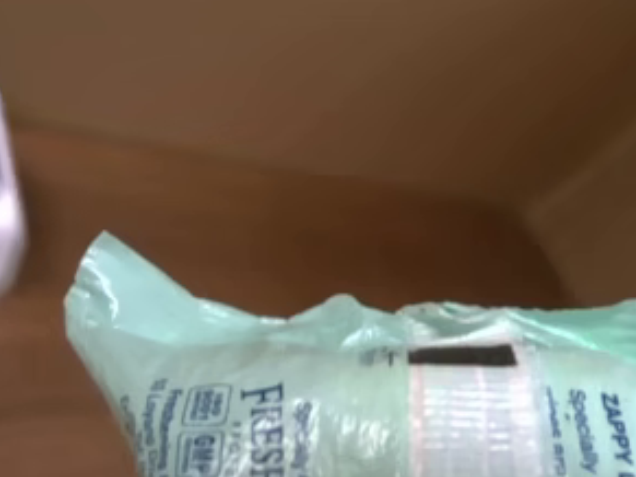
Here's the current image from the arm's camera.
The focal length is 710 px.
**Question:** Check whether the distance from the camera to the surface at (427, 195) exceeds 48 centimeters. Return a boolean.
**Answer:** true

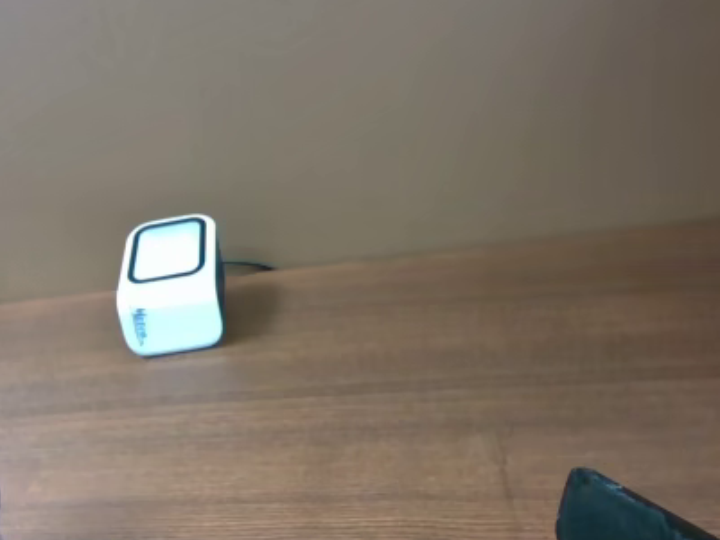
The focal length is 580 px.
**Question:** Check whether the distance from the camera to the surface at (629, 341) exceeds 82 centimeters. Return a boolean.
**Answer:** false

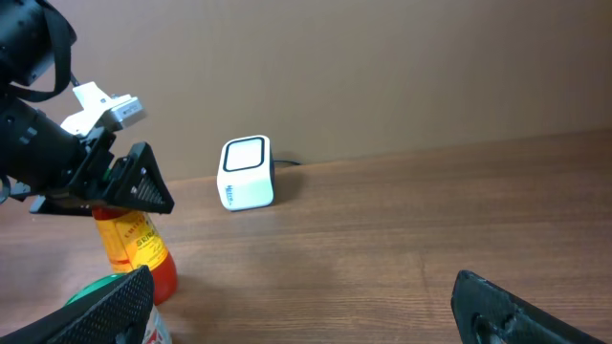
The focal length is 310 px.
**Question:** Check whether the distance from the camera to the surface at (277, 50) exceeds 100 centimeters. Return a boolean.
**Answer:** false

